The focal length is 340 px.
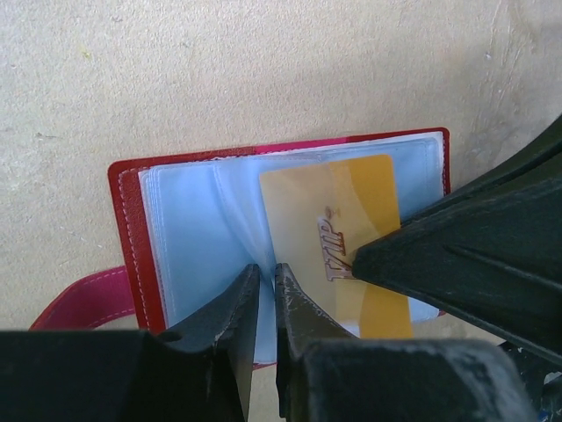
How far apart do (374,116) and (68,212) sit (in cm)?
13.8

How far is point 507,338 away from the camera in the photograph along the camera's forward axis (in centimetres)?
11.5

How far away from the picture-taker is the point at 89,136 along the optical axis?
12.7 cm

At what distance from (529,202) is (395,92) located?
3.29 inches

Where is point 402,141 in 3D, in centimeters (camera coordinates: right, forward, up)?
(5.7, 16.5, 3.5)

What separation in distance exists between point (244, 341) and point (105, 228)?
0.08 meters

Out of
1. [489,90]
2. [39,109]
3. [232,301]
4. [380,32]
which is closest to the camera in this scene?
[232,301]

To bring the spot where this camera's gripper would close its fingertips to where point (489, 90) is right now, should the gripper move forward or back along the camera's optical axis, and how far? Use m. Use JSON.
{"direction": "forward", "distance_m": 0.034}

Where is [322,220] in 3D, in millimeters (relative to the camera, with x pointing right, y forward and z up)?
(17, 153, -3)

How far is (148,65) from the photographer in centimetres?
12.9

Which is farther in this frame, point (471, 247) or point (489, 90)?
point (489, 90)

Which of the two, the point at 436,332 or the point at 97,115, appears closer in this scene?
the point at 97,115

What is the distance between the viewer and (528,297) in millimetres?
116

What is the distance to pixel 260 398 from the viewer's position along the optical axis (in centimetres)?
17.0

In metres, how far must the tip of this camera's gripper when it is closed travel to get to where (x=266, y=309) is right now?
0.02

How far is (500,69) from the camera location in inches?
7.19

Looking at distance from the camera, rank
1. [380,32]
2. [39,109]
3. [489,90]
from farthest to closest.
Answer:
[489,90], [380,32], [39,109]

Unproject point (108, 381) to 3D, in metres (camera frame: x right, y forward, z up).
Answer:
(-0.016, 0.030, -0.015)

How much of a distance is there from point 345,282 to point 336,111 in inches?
3.11

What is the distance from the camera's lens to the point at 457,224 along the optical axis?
11.9cm

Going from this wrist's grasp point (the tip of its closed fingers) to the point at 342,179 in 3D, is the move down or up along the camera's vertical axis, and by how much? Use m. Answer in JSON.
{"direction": "up", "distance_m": 0.040}

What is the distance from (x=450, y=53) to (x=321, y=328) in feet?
0.52

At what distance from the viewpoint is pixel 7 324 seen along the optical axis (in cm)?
12.9

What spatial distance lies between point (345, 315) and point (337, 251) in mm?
31

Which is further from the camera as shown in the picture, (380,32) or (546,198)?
(380,32)

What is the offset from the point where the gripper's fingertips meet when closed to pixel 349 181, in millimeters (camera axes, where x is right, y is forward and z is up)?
(37, 5, 39)

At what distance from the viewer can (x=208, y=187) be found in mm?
139
